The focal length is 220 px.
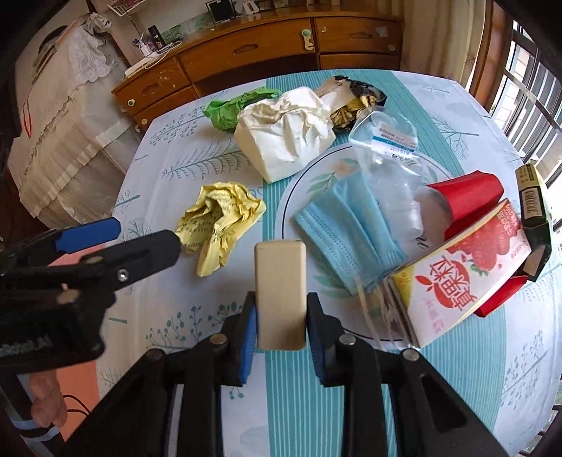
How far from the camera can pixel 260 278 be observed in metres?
0.10

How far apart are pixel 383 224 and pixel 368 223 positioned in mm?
11

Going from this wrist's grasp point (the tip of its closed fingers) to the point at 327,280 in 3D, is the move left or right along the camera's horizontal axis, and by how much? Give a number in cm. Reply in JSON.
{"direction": "right", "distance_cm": 3.5}

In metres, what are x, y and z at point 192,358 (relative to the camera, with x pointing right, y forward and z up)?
(-0.032, 0.065, -0.042)

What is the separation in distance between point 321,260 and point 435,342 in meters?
0.12

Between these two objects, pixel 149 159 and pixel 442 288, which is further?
pixel 149 159

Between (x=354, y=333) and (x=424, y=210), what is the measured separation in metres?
0.13

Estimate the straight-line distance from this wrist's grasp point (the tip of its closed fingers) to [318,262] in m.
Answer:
0.05

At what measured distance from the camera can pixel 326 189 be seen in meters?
0.18

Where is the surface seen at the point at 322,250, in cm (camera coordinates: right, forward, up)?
(3.1, 16.3, -0.6)

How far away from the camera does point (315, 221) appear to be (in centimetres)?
17.5

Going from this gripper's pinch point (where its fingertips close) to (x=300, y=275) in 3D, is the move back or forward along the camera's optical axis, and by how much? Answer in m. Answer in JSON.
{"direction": "back", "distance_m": 0.029}

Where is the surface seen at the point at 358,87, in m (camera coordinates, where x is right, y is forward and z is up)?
(0.081, 0.172, 0.163)

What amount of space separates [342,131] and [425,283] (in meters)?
0.18

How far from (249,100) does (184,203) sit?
0.453ft

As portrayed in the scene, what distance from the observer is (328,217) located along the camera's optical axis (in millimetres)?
171

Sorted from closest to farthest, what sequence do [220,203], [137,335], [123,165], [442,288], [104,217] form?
[442,288], [220,203], [137,335], [123,165], [104,217]

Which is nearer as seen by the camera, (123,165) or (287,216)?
(287,216)

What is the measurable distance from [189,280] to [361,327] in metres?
0.15

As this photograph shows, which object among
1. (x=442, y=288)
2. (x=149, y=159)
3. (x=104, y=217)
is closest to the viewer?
(x=442, y=288)

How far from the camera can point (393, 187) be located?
0.490 feet

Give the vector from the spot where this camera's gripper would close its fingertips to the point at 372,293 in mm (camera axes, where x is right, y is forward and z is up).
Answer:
(67, 19, -2)

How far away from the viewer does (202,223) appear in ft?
0.57

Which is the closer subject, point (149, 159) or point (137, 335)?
point (137, 335)

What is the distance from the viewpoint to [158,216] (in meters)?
0.23

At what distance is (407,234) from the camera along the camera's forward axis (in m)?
0.14

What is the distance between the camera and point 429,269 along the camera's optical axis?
4.17 inches
